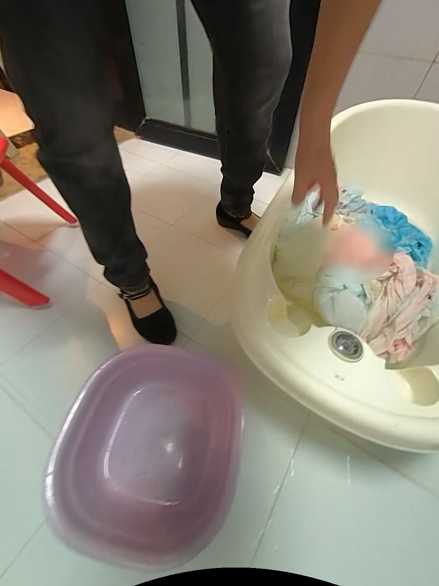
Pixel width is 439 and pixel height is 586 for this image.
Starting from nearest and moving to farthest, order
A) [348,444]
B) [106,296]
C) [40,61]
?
1. [40,61]
2. [348,444]
3. [106,296]

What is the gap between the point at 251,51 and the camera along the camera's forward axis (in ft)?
1.300

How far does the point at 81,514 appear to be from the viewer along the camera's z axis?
32.6 centimetres

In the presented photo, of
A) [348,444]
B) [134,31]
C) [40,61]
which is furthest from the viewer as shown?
[134,31]

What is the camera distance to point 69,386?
513 millimetres

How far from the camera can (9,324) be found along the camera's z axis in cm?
58.0

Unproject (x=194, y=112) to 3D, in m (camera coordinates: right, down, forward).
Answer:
(-0.104, -0.753, 0.999)

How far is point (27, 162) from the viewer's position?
1066 mm

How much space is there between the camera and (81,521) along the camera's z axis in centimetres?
31.8

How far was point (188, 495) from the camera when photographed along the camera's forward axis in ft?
1.263

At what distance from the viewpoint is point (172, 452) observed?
43.3 cm

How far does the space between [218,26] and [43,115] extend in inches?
12.51

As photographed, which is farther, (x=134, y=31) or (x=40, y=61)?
(x=134, y=31)

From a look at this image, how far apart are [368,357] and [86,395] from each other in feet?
1.464

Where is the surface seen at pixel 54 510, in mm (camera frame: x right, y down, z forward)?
(-217, 287, 315)

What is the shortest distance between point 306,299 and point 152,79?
1058mm

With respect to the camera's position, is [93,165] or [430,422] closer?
[430,422]

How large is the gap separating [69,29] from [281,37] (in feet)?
1.019

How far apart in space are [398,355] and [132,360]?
1.659 feet

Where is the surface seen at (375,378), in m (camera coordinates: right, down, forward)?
(0.208, 0.113, 0.317)

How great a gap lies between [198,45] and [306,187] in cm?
86.8

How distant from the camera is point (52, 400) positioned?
0.482 metres

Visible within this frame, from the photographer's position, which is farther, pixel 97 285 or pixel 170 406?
pixel 97 285
